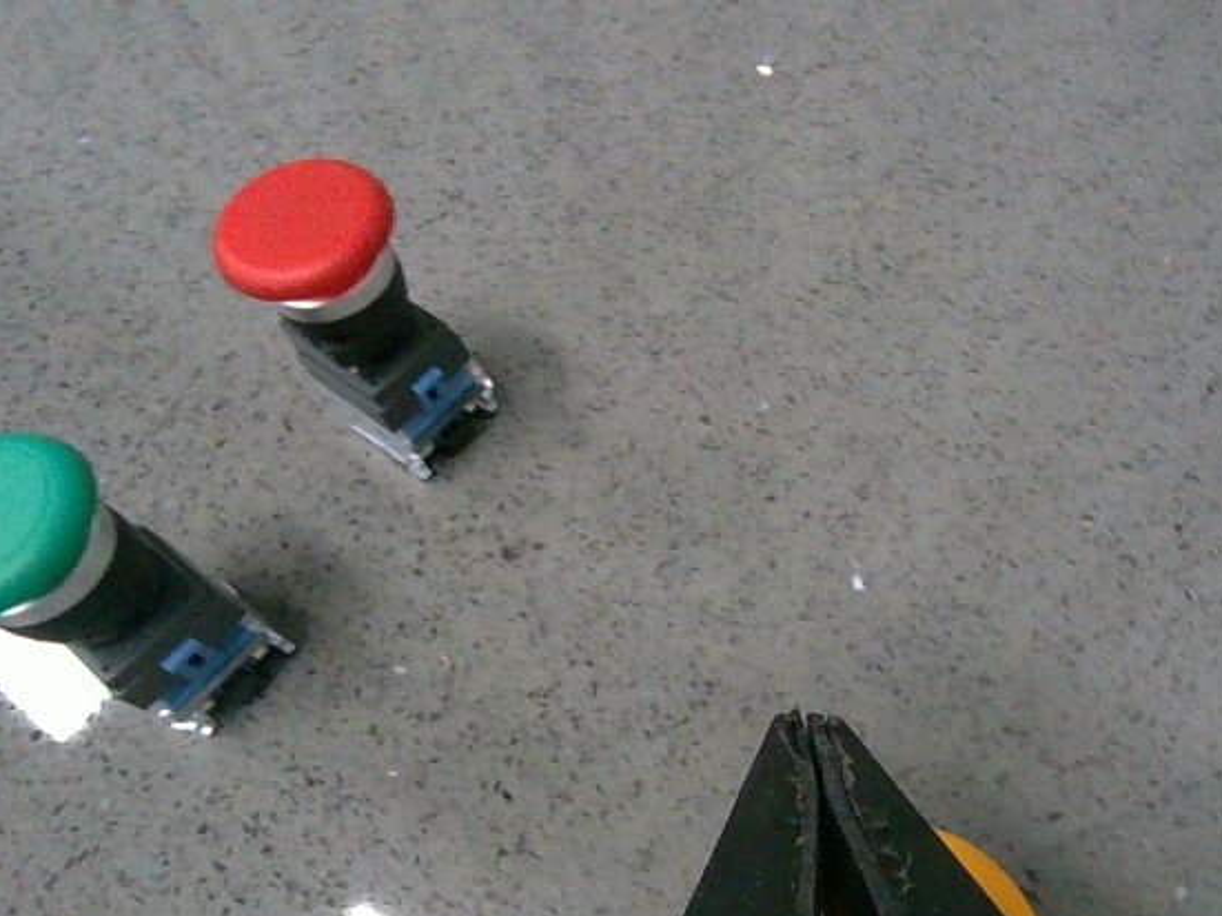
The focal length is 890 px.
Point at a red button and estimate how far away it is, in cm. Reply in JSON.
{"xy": [300, 233], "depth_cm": 18.4}
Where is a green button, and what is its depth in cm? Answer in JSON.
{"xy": [45, 486], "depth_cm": 15.9}
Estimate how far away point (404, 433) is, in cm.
22.6
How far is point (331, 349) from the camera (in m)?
0.20
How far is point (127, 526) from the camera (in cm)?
17.9
